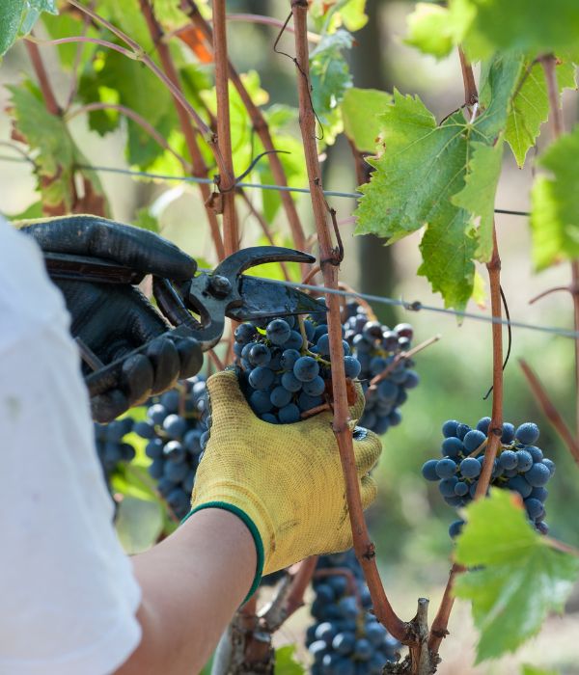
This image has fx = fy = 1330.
Next, the distance between the pruning shear seen at 193,298 and the green grape leaf seen at 439,179. Tell me briefly.
16.4 centimetres
How far does the pruning shear lie from the point of view of this shot? Tell me briefly.
Looks like 76.4 centimetres.
I'd like the distance from the camera to the yellow knit glove seen at 280,477. Tell me briefly.
I'd estimate 79.4 centimetres.
What is the distance between the camera and the black glove seen at 122,307? Tell me briefly.
Maybe 76.8 centimetres.
200 centimetres: is the green grape leaf seen at 439,179 farther than that from the camera? (Y/N)
N
What's the spatial distance between the black glove seen at 122,307 and the yellow knit glove seen at 280,477? Tell me briefly.
Roughly 13.9 centimetres.
For my depth test, please say which of point 163,564 and point 444,270 is the farther object. Tell me briefly.
The more distant is point 444,270.
